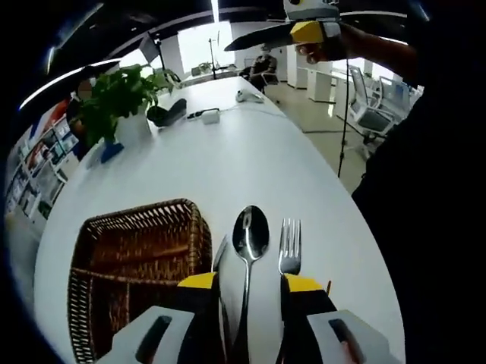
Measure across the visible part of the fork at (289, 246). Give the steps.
Actual span ≈ 2.7 cm
Edges: (279, 246), (301, 246)
Apparent span = 301 - 279 = 22 px
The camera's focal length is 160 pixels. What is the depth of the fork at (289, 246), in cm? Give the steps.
Depth = focal length * actual span / apparent span = 160 * 2.7 / 22 = 19.6 cm
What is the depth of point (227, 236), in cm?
20.2
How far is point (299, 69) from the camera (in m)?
2.97
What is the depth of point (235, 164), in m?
0.30
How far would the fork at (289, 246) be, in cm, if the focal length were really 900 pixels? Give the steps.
Depth = focal length * actual span / apparent span = 900 * 2.7 / 22 = 110.5 cm
